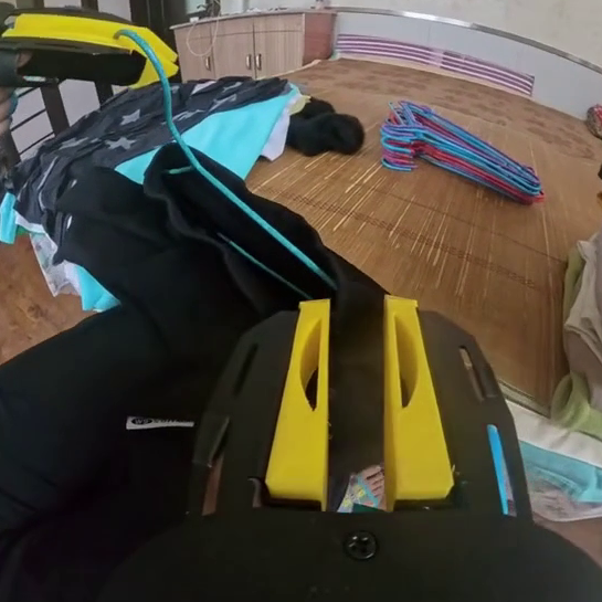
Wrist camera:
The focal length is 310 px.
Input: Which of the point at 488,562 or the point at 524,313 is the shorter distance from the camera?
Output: The point at 488,562
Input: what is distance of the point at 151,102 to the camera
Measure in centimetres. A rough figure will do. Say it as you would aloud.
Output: Eighty-two centimetres
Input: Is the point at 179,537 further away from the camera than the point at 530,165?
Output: No
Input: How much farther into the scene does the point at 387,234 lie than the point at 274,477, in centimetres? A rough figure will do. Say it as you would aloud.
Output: Forty-two centimetres
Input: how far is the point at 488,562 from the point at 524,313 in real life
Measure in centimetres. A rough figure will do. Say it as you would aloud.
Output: Forty-four centimetres
